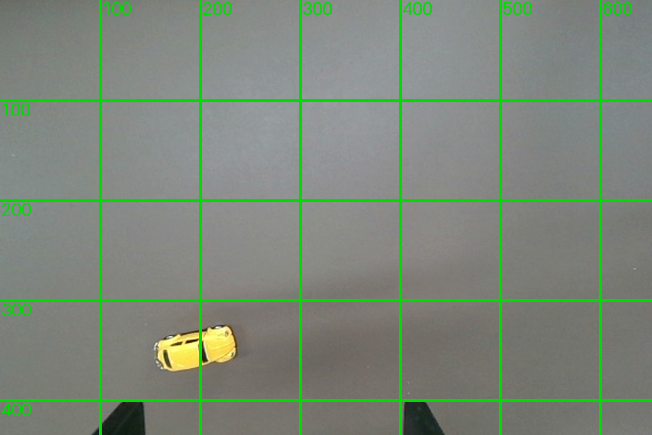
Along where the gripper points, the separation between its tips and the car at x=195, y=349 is 0.406 m.
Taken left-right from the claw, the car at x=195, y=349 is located 0.132 m to the left.
